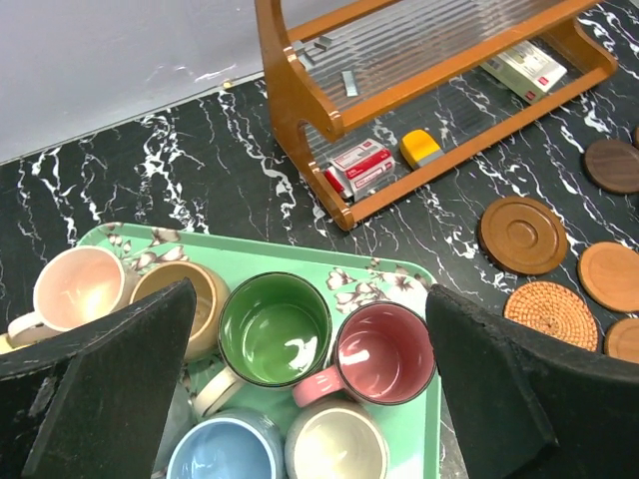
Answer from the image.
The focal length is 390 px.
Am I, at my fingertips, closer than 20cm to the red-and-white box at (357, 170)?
No.

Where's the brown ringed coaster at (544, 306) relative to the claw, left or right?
Right.

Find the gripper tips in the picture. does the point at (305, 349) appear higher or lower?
Lower.

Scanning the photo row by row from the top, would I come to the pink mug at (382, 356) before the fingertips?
No.

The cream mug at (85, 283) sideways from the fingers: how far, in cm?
25cm to the left.

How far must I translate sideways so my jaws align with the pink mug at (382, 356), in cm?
7cm to the right.

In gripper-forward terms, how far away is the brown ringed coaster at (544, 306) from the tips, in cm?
16cm.

